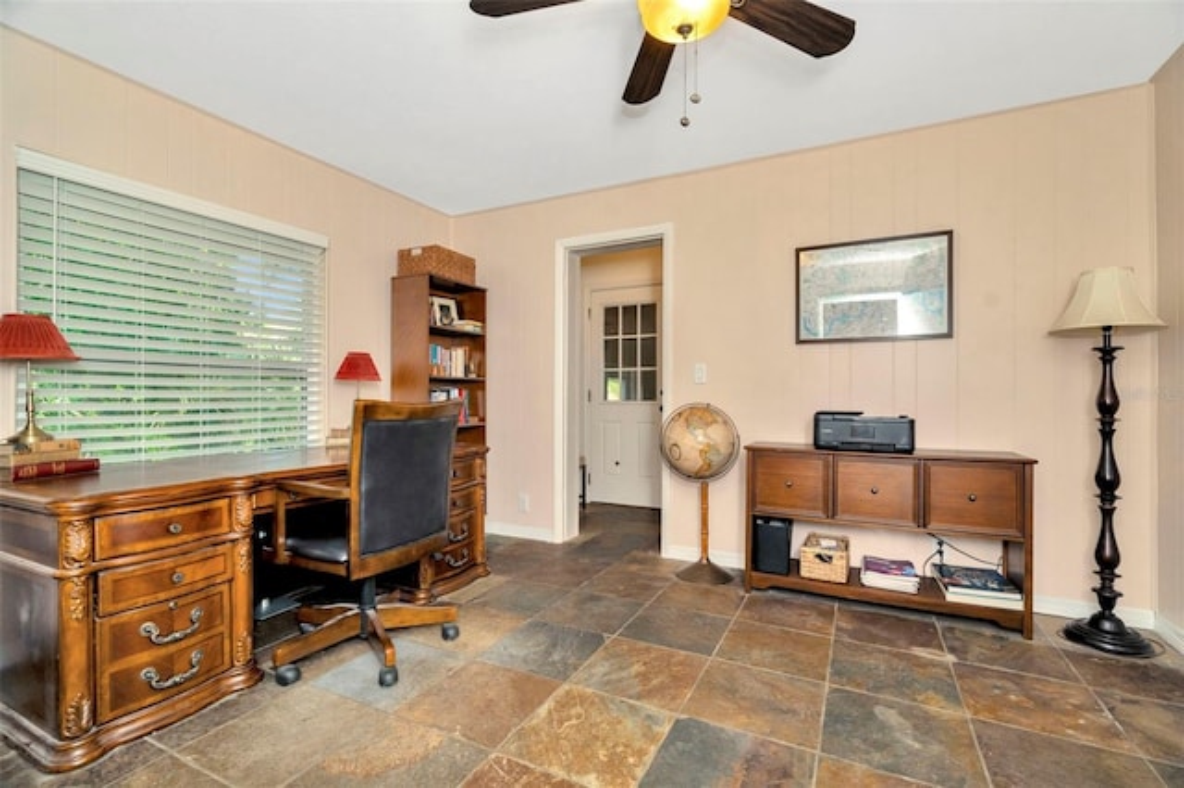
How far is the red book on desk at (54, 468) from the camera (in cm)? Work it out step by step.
Endpoints: (9, 473), (100, 464)
Real size ~ 31.2 cm
Size in the image = sqrt((100 - 9)**2 + (473 - 464)**2) = 91 px
Focal length ~ 530 px
Distance = focal length * real size / size in the image = 530 * 31.2 / 91 = 181.7 cm
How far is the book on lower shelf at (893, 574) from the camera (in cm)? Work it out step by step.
Endpoints: (860, 569), (920, 578)
Real size ~ 29.0 cm
Size in the image = sqrt((920 - 860)**2 + (578 - 569)**2) = 61 px
Distance = focal length * real size / size in the image = 530 * 29.0 / 61 = 252.0 cm
